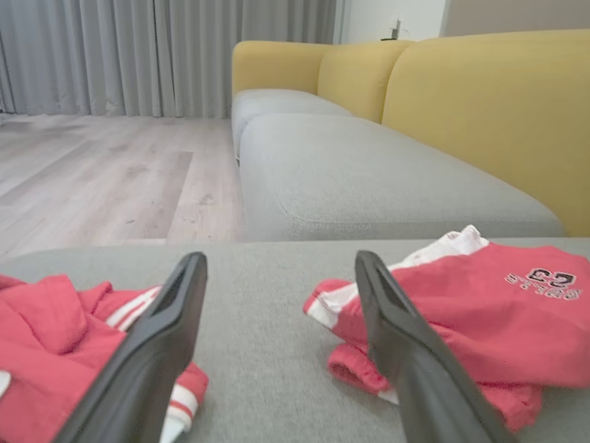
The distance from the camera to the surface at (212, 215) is five feet.
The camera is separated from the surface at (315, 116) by five feet.
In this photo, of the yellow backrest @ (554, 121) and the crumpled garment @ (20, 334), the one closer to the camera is the crumpled garment.
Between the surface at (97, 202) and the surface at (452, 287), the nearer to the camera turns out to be the surface at (452, 287).
